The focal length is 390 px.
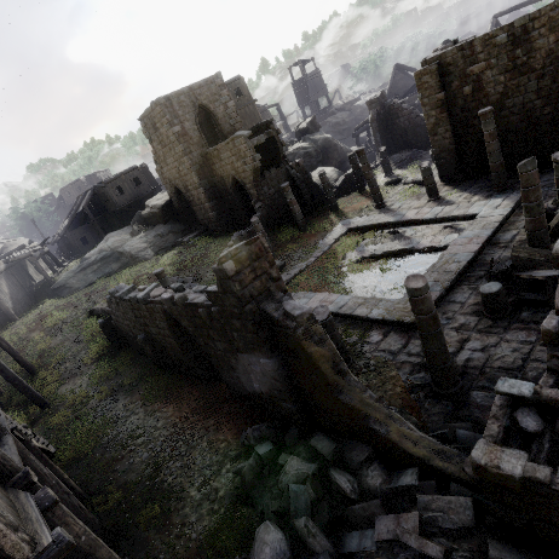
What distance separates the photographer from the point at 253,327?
8547 millimetres

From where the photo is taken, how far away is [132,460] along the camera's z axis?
11.7 metres

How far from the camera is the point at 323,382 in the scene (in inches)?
328

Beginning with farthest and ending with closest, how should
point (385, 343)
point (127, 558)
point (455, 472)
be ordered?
point (385, 343)
point (127, 558)
point (455, 472)

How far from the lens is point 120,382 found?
16.7 meters

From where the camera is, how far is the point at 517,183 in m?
20.8

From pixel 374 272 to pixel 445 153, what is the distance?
403 inches

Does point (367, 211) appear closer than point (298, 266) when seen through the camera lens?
No

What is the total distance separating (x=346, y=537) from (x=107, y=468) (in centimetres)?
830

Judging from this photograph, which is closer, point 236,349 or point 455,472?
point 455,472

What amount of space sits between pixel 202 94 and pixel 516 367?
27.6 metres

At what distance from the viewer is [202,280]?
79.6 feet

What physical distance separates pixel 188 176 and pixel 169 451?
23180 millimetres

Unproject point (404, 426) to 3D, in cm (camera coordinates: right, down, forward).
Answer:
(256, 307, 815)

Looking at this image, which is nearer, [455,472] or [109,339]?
[455,472]

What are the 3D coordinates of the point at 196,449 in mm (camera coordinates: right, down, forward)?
(-2558, 5208, 11337)

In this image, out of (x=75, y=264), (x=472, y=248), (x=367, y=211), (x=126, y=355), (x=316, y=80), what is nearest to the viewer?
(x=472, y=248)

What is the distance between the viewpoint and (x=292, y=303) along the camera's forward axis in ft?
27.4

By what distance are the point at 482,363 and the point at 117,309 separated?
46.4ft

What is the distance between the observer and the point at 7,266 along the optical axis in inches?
1191

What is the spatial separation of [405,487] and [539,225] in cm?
1039

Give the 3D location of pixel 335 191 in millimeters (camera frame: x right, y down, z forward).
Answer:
(4365, -6997, 32409)

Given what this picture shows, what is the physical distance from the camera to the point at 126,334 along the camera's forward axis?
18.6 m
